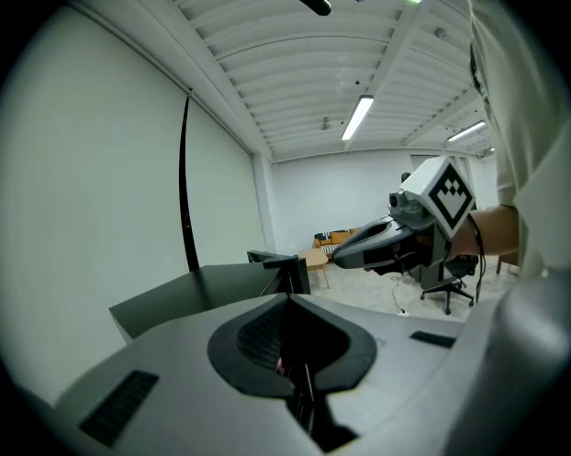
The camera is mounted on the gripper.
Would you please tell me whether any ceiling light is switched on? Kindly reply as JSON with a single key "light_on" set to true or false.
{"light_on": true}
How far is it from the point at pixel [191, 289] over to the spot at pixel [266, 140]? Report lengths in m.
3.31 m.
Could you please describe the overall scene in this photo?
This is a wide-angle view of a bright indoor room with white walls and a white ribbed ceiling. A grey surface with dark parts fills the foreground, and a person's arm on the right is by a handheld device carrying a black-and-white square marker. Some furniture can be seen further back in the room.
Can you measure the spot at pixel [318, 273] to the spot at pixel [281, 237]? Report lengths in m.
1.27 m.
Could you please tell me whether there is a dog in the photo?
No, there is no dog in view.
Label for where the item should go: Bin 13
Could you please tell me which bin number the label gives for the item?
The label gives bin 13.
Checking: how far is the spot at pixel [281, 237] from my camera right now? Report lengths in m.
3.47 m.
